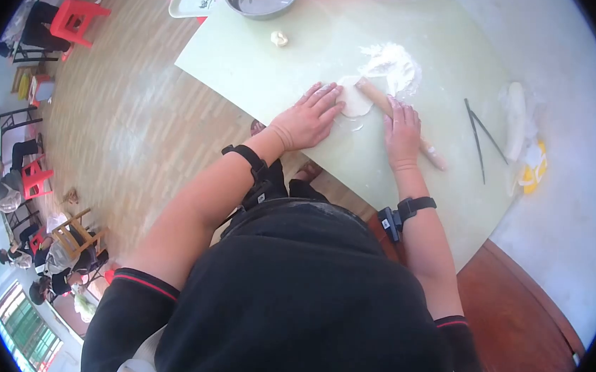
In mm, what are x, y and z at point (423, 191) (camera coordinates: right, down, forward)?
(228, 10, 350)

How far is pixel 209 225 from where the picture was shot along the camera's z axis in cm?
26.5

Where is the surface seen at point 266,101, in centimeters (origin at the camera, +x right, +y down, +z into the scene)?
(-6.1, -16.3, 39.5)

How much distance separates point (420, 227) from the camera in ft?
1.016

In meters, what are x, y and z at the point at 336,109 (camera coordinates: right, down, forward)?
(0.070, -0.140, 0.377)

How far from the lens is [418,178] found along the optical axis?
358mm

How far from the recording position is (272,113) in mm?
400

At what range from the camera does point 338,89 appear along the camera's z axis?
1.241 feet

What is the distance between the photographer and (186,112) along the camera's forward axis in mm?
1016

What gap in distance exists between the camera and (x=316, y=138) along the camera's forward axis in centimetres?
39.1

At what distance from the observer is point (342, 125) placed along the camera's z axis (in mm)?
413

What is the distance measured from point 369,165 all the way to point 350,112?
0.382ft

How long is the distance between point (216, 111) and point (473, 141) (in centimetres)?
110.3

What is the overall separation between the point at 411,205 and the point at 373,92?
0.220 metres

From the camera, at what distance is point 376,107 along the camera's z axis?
15.75 inches
